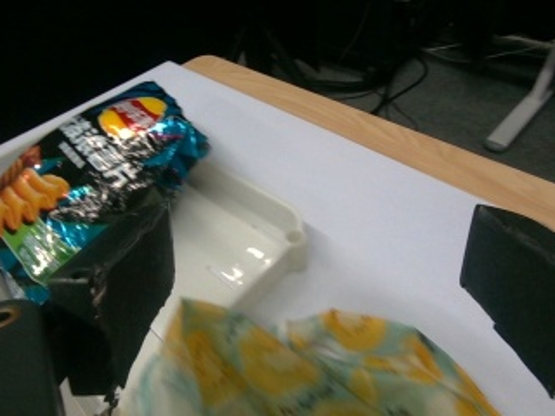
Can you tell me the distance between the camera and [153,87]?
1.203ft

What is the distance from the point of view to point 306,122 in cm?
44.7

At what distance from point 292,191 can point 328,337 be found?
163 mm

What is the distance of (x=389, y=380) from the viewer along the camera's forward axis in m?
0.213

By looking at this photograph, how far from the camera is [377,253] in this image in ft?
1.033

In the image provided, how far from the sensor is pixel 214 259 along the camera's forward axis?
1.058 feet

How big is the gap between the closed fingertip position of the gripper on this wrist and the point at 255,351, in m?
0.126

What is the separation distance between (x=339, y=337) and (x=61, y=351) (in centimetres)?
20.6

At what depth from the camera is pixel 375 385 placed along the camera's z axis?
21.3 centimetres

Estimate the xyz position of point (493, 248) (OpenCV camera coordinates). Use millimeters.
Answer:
(49, 9, 84)

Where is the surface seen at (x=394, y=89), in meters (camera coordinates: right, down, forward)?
(0.489, -0.497, 1.567)

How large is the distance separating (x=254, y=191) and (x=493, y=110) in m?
1.428

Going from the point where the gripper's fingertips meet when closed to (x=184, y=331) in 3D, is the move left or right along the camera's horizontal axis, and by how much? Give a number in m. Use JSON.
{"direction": "left", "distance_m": 0.059}

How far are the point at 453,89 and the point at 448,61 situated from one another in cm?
22.9

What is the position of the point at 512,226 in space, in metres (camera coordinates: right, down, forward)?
(0.051, 0.004, 0.080)

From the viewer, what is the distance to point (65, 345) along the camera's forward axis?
6.4 cm

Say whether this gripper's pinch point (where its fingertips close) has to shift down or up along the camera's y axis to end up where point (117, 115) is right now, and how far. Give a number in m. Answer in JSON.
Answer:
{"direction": "up", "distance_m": 0.086}

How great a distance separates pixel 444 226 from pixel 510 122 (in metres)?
1.250

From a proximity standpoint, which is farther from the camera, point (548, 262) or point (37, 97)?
point (37, 97)

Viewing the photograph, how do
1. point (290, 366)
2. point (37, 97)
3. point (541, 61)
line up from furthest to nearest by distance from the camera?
point (541, 61) → point (37, 97) → point (290, 366)

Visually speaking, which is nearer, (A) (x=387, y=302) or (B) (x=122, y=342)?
(B) (x=122, y=342)

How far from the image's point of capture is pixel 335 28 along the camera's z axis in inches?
55.85

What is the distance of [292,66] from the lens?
4.722 ft

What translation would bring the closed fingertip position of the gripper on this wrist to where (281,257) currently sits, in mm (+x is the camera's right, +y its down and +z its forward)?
(-6, 30, 165)

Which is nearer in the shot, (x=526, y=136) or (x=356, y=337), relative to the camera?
(x=356, y=337)

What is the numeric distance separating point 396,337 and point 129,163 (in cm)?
23.4

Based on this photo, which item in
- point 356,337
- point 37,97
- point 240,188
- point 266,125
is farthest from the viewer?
point 37,97
